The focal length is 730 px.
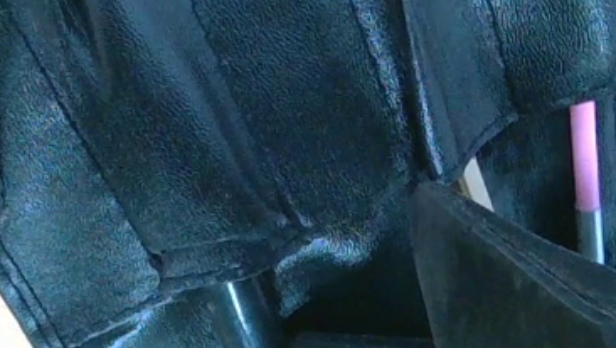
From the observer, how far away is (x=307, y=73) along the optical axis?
15.5 cm

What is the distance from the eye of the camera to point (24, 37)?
13.4 cm

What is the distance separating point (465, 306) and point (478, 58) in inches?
2.67

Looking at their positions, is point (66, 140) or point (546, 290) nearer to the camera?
point (546, 290)

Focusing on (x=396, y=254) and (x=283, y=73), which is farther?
(x=396, y=254)

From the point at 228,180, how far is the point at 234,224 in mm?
11

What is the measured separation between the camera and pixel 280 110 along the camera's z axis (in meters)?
0.157

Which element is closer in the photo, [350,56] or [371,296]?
[350,56]

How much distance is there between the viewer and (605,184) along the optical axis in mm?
200

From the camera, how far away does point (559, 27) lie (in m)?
0.174

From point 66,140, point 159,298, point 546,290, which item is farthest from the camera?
point 159,298

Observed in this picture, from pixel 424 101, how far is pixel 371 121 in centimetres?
1.3

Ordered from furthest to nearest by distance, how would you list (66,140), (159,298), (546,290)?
(159,298) → (66,140) → (546,290)

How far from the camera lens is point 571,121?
0.624 feet

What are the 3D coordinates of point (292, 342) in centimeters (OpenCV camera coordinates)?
(-0.5, 4.1, 18.3)

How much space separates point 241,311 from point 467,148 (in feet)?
0.215

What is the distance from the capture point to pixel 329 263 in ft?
0.587

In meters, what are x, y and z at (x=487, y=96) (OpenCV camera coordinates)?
(0.041, -0.019, 0.177)

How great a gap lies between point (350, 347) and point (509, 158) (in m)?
0.061

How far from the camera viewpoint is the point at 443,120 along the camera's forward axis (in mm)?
170

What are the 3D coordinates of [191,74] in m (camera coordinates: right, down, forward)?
(-0.024, -0.020, 0.147)

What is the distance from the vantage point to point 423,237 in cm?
14.7
